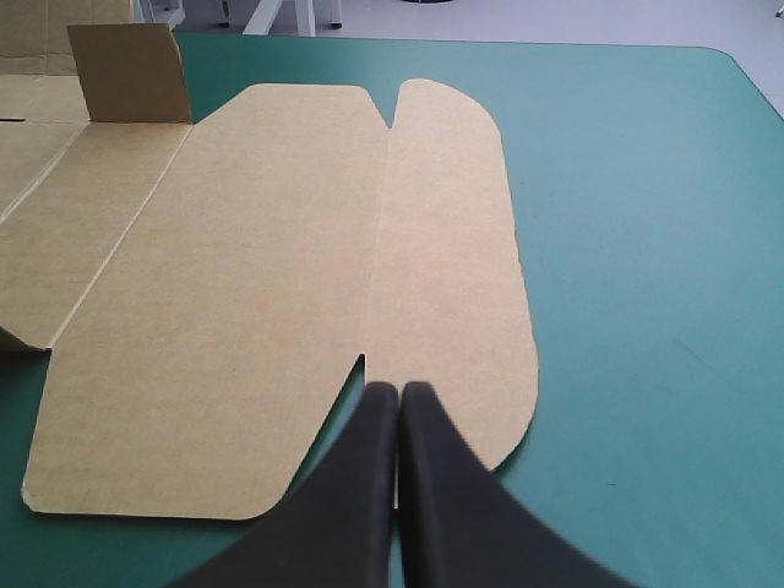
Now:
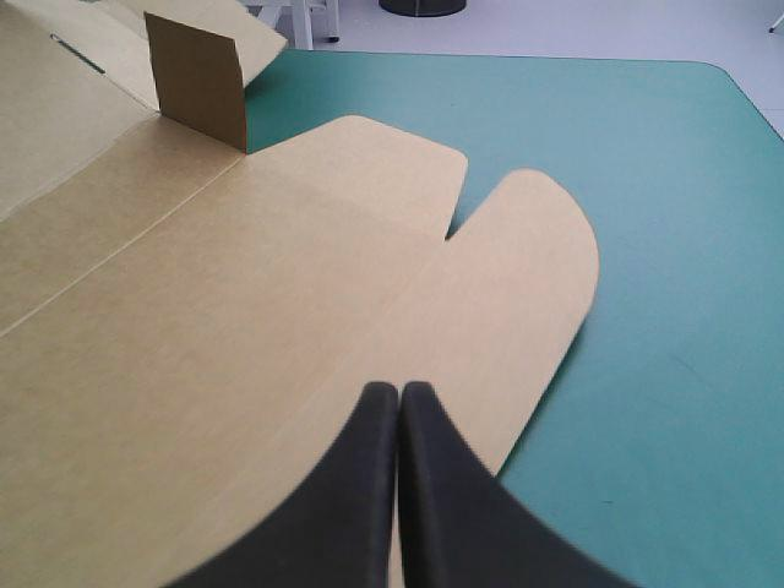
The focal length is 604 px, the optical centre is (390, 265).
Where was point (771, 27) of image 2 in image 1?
[777, 12]
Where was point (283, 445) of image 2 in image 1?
[288, 432]
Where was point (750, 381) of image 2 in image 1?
[751, 364]
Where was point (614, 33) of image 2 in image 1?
[616, 16]
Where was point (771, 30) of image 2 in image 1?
[777, 14]
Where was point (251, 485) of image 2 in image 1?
[257, 472]
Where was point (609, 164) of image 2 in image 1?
[610, 150]
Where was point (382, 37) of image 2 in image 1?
[382, 23]
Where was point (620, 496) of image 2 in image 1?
[621, 479]
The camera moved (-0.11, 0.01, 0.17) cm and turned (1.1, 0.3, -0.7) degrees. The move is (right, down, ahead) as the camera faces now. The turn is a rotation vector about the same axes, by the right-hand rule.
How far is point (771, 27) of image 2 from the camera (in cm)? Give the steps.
Match in image 1: (777, 12)
Lens distortion: small
Without the rotation = (777, 12) rotated by (-1.1, -0.3, 0.7) degrees = (773, 31)
Disparity in y = 31 − 27 = 4 px, too small to triangulate
Depth ≈ 291.1 cm
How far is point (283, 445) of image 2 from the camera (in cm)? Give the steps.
Match in image 1: (288, 432)
Lens distortion: small
Without the rotation = (288, 432) rotated by (-1.1, -0.3, 0.7) degrees = (282, 443)
Disparity in y = 443 − 445 = -2 px, too small to triangulate
Depth ≈ 29.9 cm
